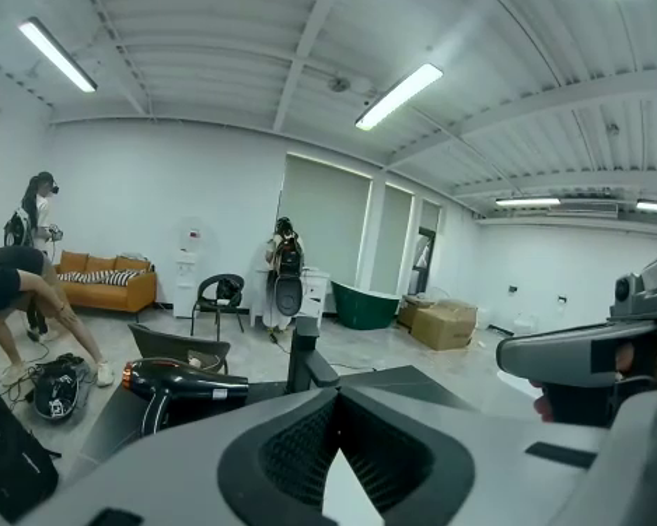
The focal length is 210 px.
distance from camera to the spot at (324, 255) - 11.6 ft.
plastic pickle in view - Nope.
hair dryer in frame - Yep.
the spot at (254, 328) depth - 8.3 ft.
